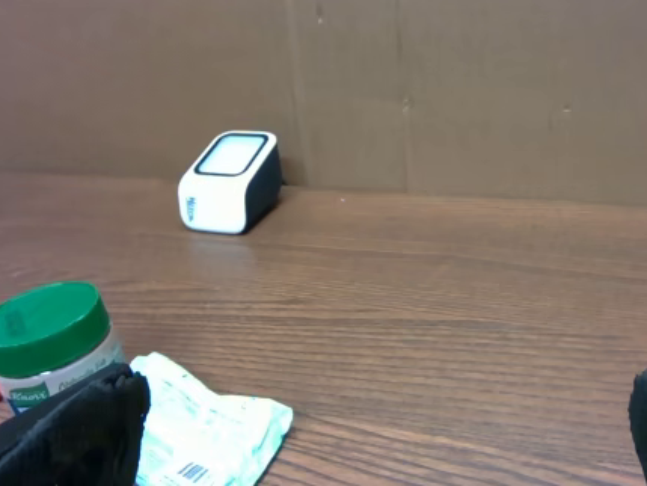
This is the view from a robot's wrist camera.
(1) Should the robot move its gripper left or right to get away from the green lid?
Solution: Right
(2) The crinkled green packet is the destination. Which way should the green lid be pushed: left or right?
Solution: Right
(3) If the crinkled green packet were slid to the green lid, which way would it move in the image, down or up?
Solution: Up
